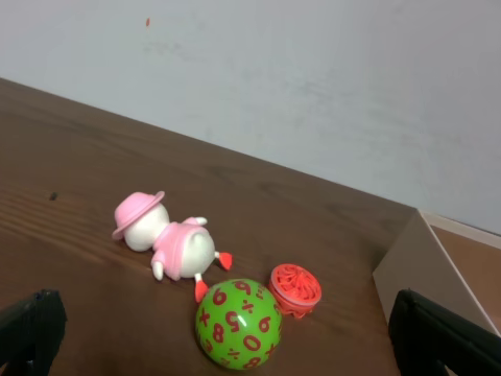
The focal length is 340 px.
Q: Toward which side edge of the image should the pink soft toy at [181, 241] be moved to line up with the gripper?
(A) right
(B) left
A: (A)
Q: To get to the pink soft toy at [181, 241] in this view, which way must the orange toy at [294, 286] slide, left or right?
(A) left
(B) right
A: (A)
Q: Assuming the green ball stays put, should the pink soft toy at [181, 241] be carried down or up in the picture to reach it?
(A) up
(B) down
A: (B)
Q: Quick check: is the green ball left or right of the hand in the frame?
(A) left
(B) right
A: (B)
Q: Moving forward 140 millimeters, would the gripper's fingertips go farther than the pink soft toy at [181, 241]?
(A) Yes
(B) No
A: (B)
